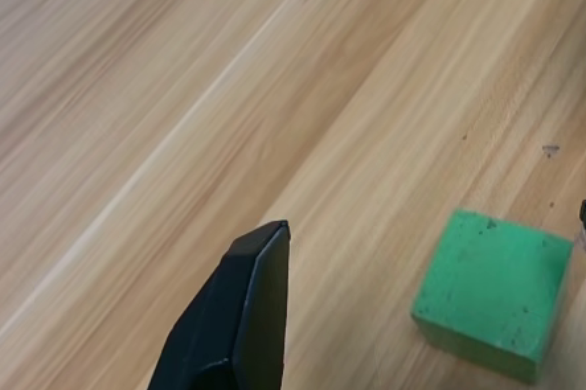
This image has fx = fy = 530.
(1) At a 8 cm opening, is the green block @ (488, 296) too wide for the gripper fingers?
1: Yes
2: No
Solution: 2
(2) Would the green block @ (488, 296) have to shift to the right or to the left to be centred horizontally in the shot?
1: right
2: left
Solution: 2
